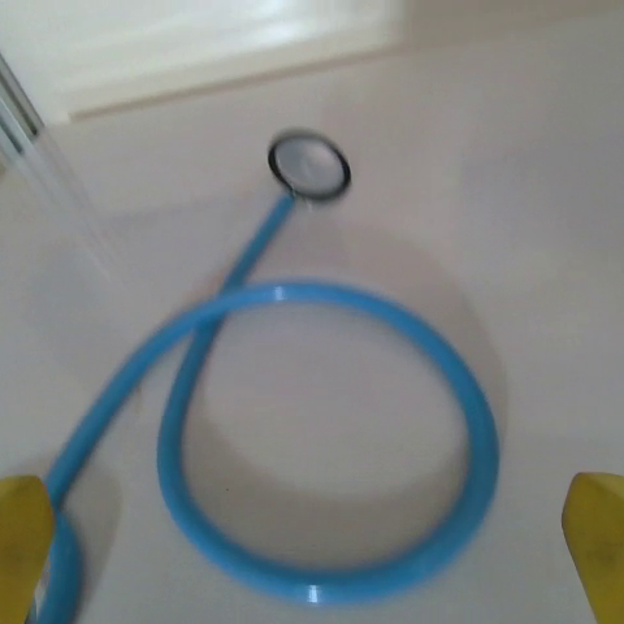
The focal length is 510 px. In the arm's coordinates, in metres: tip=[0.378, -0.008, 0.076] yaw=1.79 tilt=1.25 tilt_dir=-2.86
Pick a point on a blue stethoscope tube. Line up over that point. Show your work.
Blue stethoscope tube: at (321, 585)
Where the gripper would land: (350, 598)
Gap right in the image ≈ -0.007 m
Gap up in the image ≈ 0.004 m
Image right, in the arm's axes = (cos(yaw), sin(yaw)) = (cos(1.79), sin(1.79)) = (-0.217, 0.976)
Image up, in the arm's axes = (-sin(yaw), cos(yaw)) = (-0.976, -0.217)
Move = gap right · image right + gap up · image up = -0.007 · (-0.217, 0.976) + 0.004 · (-0.976, -0.217) = (-0.002, -0.008) m
Goal = tip + move = (0.378, -0.008) + (-0.002, -0.008) = (0.376, -0.016) m
Distance to move = √((-0.002)² + (-0.008)²) = 0.008 m
Lined up before moving (within 0.02 m)? 0.008 < 0.02, so yes
